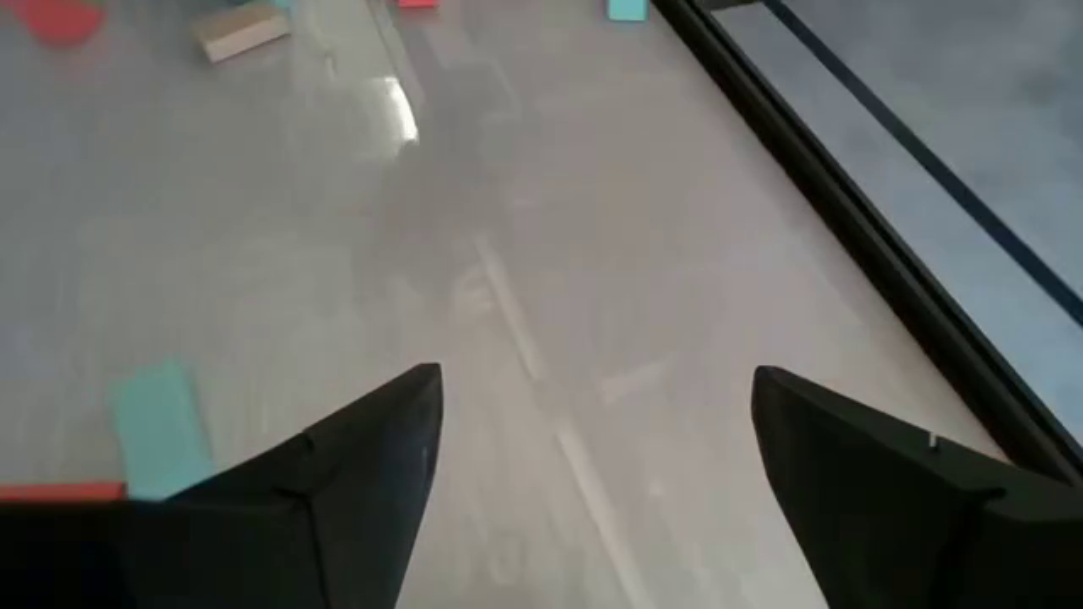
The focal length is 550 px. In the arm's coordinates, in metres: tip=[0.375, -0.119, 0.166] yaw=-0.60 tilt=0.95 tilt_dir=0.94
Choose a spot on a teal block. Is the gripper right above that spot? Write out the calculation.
Teal block: pixel (156, 411)
Where the gripper would land: (546, 548)
Error right in the picture ≈ -0.184 m
Error up in the picture ≈ 0.052 m
Picture right, in the arm's axes = (cos(yaw), sin(yaw)) = (cos(-0.60), sin(-0.60)) = (0.825, -0.565)
Picture up, in the arm's axes = (-sin(yaw), cos(yaw)) = (0.565, 0.825)
Move = error right × picture right + error up × picture up = -0.184 × (0.825, -0.565) + 0.052 × (0.565, 0.825) = (-0.122, 0.147) m
Goal = tip + move = (0.375, -0.119) + (-0.122, 0.147) = (0.253, 0.028) m
Length of the move = √((-0.122)² + 0.147²) = 0.191 m
Lined up (within 0.02 m)? 0.191 ≥ 0.02, so no
